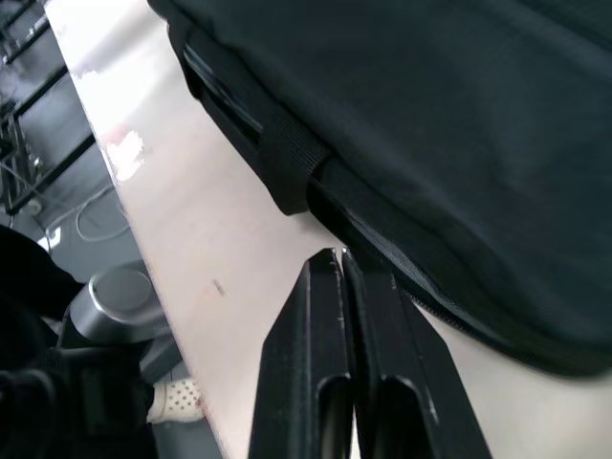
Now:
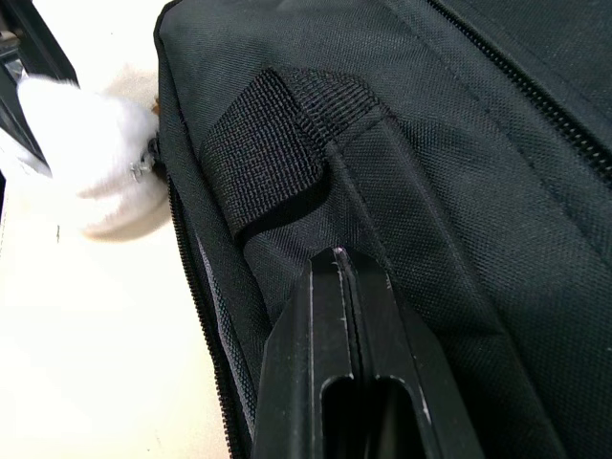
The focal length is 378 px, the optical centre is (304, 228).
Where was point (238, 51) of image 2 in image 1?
[212, 0]
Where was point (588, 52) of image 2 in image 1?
out of view
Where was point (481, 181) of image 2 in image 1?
out of view
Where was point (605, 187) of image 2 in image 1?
out of view
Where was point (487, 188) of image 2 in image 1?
out of view
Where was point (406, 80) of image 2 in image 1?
out of view
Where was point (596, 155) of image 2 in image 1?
out of view
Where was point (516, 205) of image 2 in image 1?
out of view
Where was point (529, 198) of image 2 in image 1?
out of view
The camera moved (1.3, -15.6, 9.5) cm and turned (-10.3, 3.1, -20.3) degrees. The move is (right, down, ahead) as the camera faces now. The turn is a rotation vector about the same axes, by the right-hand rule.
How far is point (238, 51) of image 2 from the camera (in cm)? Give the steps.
Same point in image 1: (212, 0)
Lens distortion: small
Without the rotation = (212, 0) rotated by (10.3, -3.1, 20.3) degrees = (287, -133)
Shift in y = -133 - 51 = -184 px
Pixels from centre = -133 - 228 = -361 px
Depth = (focal length · move down - pixels from centre · move ahead) / shift = (378 · (-15.6) - (-361) · 9.5) / (-184) = (-5896.8 - (-3429.5)) / (-184) = -2467.3 / (-184) = 13.4 cm
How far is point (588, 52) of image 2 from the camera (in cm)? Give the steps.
Same point in image 1: out of view, so can't triangulate
Estimated depth ≈ 9.3 cm
